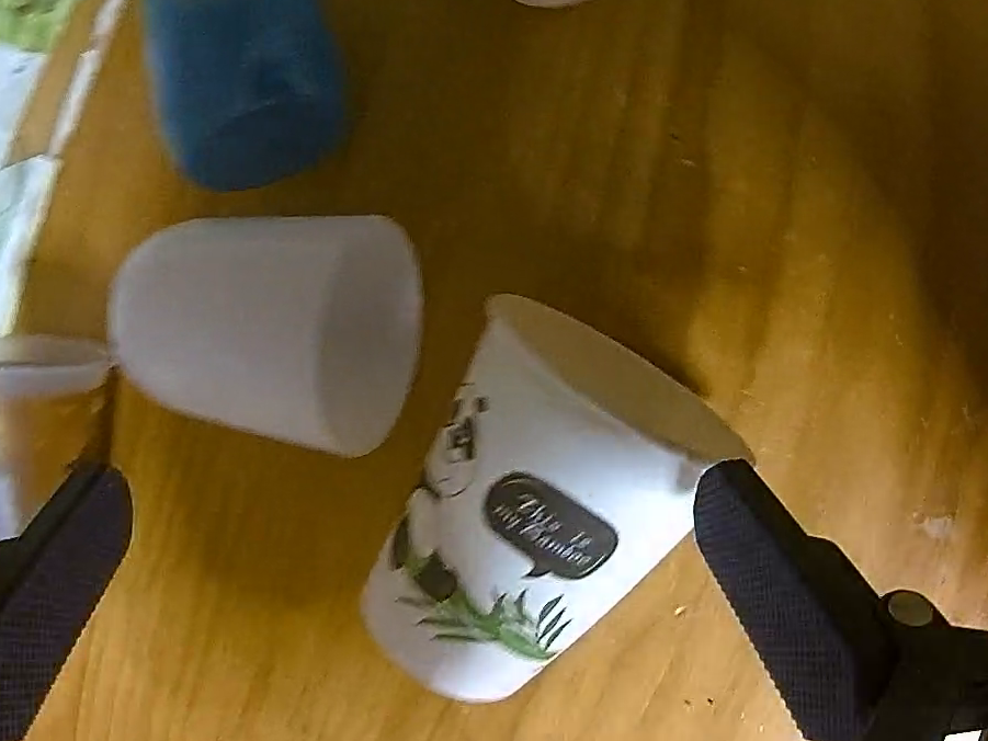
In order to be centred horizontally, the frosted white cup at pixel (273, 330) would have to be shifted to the right.
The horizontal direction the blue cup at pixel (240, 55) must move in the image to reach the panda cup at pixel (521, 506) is right.
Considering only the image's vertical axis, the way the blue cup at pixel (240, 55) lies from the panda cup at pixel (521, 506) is up.
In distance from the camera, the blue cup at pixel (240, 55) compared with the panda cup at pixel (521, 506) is farther.
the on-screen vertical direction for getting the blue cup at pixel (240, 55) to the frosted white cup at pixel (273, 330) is down
